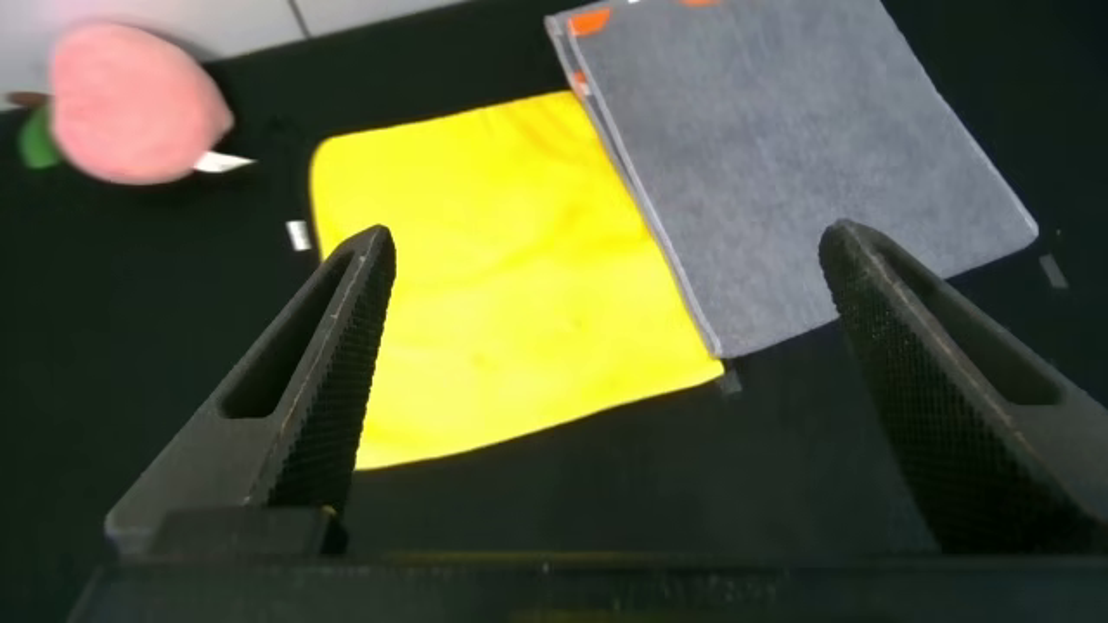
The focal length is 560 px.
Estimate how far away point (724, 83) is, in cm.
52.0
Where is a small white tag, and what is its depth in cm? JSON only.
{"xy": [213, 163], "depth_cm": 42.3}
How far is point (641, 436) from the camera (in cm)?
42.5
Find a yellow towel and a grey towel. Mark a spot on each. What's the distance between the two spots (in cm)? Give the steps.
Yellow towel: pixel (541, 331), depth ≈ 43.1 cm
Grey towel: pixel (779, 127), depth ≈ 50.9 cm
Difference in the image plane ≈ 28.5 cm
Depth difference = 50.9 - 43.1 = 7.8 cm
Distance = √(difference in the image plane² + depth difference²) = √(28.5² + 7.8²) = 29.5 cm
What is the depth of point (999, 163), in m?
0.525
